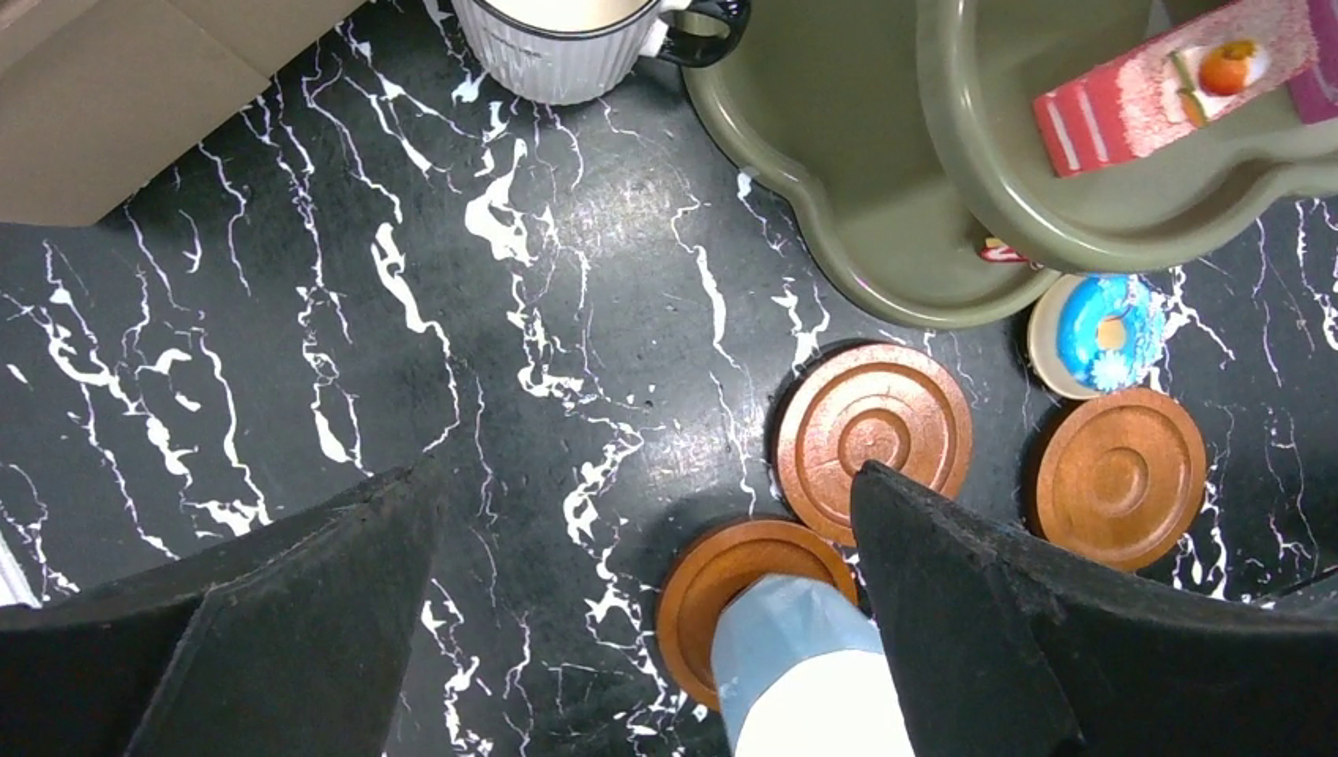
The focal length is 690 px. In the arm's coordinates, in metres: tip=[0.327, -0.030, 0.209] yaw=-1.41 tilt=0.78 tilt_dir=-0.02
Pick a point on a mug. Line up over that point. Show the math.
Mug: at (559, 48)
Where the gripper would land: (582, 375)
Offset right in the picture ≈ -0.013 m
Offset up in the picture ≈ 0.126 m
Picture right, in the arm's axes = (cos(yaw), sin(yaw)) = (cos(-1.41), sin(-1.41)) = (0.160, -0.987)
Picture up, in the arm's axes = (-sin(yaw), cos(yaw)) = (0.987, 0.160)
Move = offset right × picture right + offset up × picture up = -0.013 × (0.160, -0.987) + 0.126 × (0.987, 0.160) = (0.122, 0.033) m
New position = tip + move = (0.327, -0.030) + (0.122, 0.033) = (0.449, 0.003) m
Distance to move = √(0.122² + 0.033²) = 0.126 m
Lined up before the move (within 0.02 m)? 0.126 ≥ 0.02, so no
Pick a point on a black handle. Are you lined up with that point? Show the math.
Black handle: at (695, 51)
Where the gripper would land: (582, 375)
Offset right in the picture ≈ 0.045 m
Offset up in the picture ≈ 0.142 m
Picture right, in the arm's axes = (cos(yaw), sin(yaw)) = (cos(-1.41), sin(-1.41)) = (0.160, -0.987)
Picture up, in the arm's axes = (-sin(yaw), cos(yaw)) = (0.987, 0.160)
Move = offset right × picture right + offset up × picture up = 0.045 × (0.160, -0.987) + 0.142 × (0.987, 0.160) = (0.147, -0.022) m
New position = tip + move = (0.327, -0.030) + (0.147, -0.022) = (0.474, -0.052) m
Distance to move = √(0.147² + (-0.022)²) = 0.149 m
Lined up (within 0.02 m)? 0.149 ≥ 0.02, so no
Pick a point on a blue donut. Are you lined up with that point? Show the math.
Blue donut: at (1108, 366)
Where the gripper would land: (582, 375)
Offset right in the picture ≈ 0.264 m
Offset up in the picture ≈ 0.005 m
Picture right, in the arm's axes = (cos(yaw), sin(yaw)) = (cos(-1.41), sin(-1.41)) = (0.160, -0.987)
Picture up, in the arm's axes = (-sin(yaw), cos(yaw)) = (0.987, 0.160)
Move = offset right × picture right + offset up × picture up = 0.264 × (0.160, -0.987) + 0.005 × (0.987, 0.160) = (0.047, -0.260) m
New position = tip + move = (0.327, -0.030) + (0.047, -0.260) = (0.374, -0.290) m
Distance to move = √(0.047² + (-0.260)²) = 0.264 m
Lined up (within 0.02 m)? 0.264 ≥ 0.02, so no
